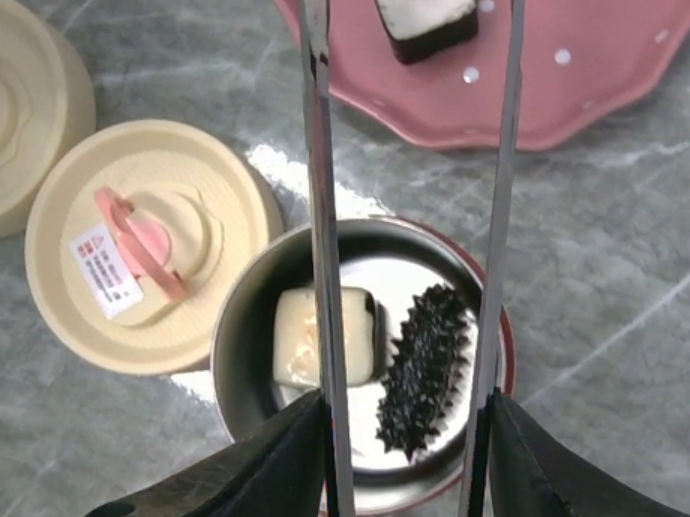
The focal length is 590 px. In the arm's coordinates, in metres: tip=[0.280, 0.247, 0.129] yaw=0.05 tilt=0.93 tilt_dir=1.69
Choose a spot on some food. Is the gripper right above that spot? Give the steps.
Food: pixel (426, 11)
Spot straight below the gripper: (439, 387)
Error right in the image: about -0.004 m
Error up in the image: about 0.154 m
Image right, in the arm's axes = (cos(yaw), sin(yaw)) = (cos(0.05), sin(0.05)) = (0.999, 0.050)
Image up, in the arm's axes = (-sin(yaw), cos(yaw)) = (-0.050, 0.999)
Move = error right * image right + error up * image up = -0.004 * (0.999, 0.050) + 0.154 * (-0.050, 0.999) = (-0.012, 0.154) m
Target = tip + move = (0.280, 0.247) + (-0.012, 0.154) = (0.268, 0.401) m
Distance to move = sqrt((-0.012)^2 + 0.154^2) = 0.154 m
Lined up (within 0.02 m)? 0.154 >= 0.02, so no
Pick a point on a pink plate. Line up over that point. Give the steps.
Pink plate: pixel (603, 33)
Spot straight below the gripper: (439, 387)
Error right in the image: about 0.071 m
Error up in the image: about 0.155 m
Image right, in the arm's axes = (cos(yaw), sin(yaw)) = (cos(0.05), sin(0.05)) = (0.999, 0.050)
Image up, in the arm's axes = (-sin(yaw), cos(yaw)) = (-0.050, 0.999)
Move = error right * image right + error up * image up = 0.071 * (0.999, 0.050) + 0.155 * (-0.050, 0.999) = (0.063, 0.158) m
Target = tip + move = (0.280, 0.247) + (0.063, 0.158) = (0.343, 0.405) m
Distance to move = sqrt(0.063^2 + 0.158^2) = 0.170 m
Already lined up (within 0.02 m)? 0.170 >= 0.02, so no
